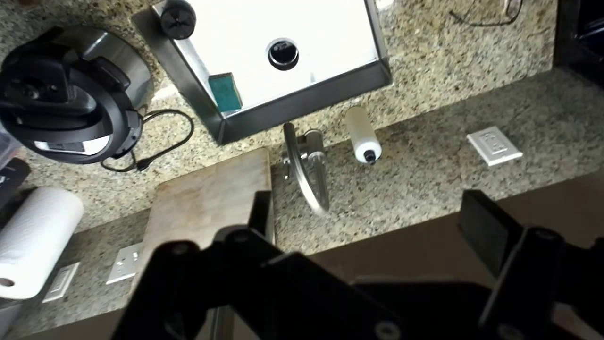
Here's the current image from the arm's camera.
Operator: Which is further into the scene, the surface at (112, 156) or the pressure cooker at (62, 104)?
Robot: That would be the surface at (112, 156).
Operator: the camera and the surface at (542, 129) more than 0.3 m apart? Yes or no?
Robot: yes
Operator: From the camera's viewpoint, is the surface at (127, 51) closer in than the surface at (42, 103)? Yes or no?
Robot: no
Operator: Give me the range from the camera to the surface at (242, 125). Use m.
Robot: It's roughly 1.034 m from the lens.
Operator: What depth would a depth sensor at the camera report for the surface at (384, 144), in m?
Robot: Close to 0.929 m.
Operator: How far does the surface at (402, 81) lie from the point of view of this shot, in m?
Robot: Looks like 0.903 m.
